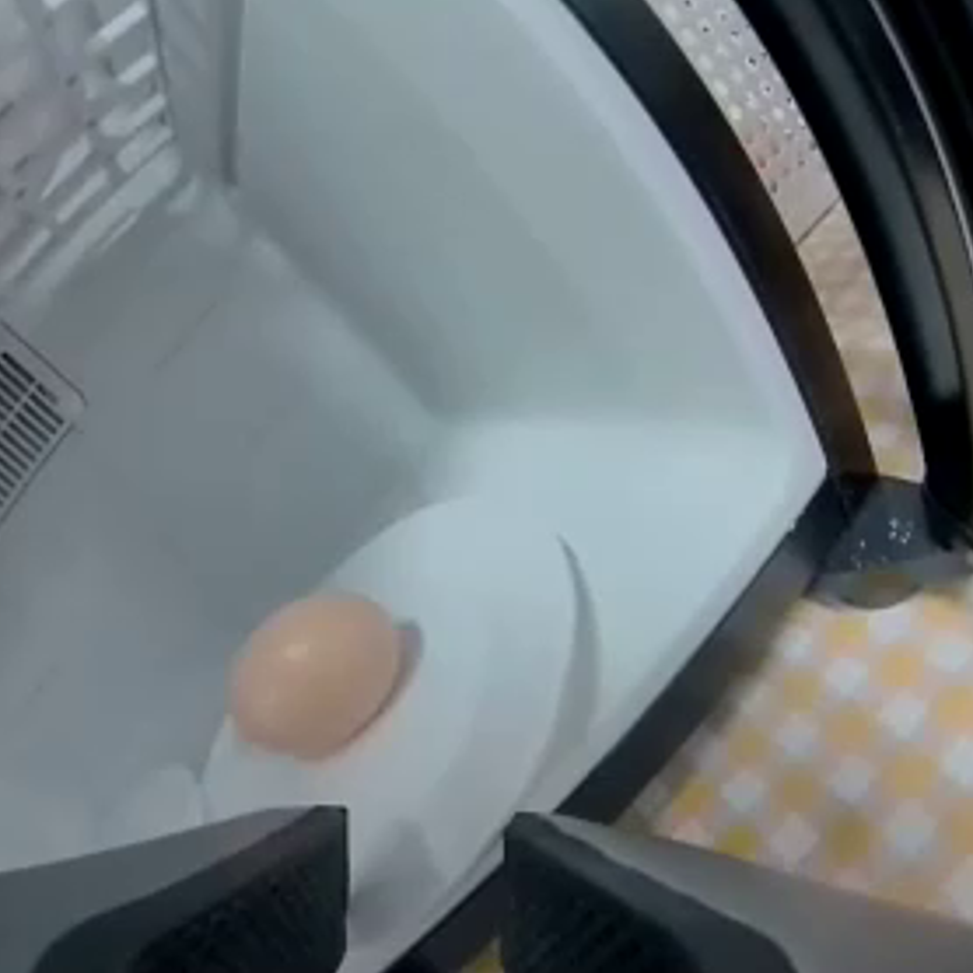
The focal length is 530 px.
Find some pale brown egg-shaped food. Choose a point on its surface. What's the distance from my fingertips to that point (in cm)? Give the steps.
Where the fingertips would meet: pixel (392, 813), depth: about 10.7 cm
Pale brown egg-shaped food: pixel (320, 673), depth: about 14.0 cm
Ahead = object depth - fingertip depth = 14.0 - 10.7 = 3.3 cm
Right of the fingertips: about -2.1 cm
Down from the fingertips: about -2.4 cm
Total distance = sqrt(ahead^2 + right^2 + down^2) = sqrt(3.3^2 + (-2.1)^2 + (-2.4)^2) = 4.6 cm
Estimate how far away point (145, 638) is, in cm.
26.1
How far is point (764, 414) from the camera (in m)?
0.110
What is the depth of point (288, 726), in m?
0.140
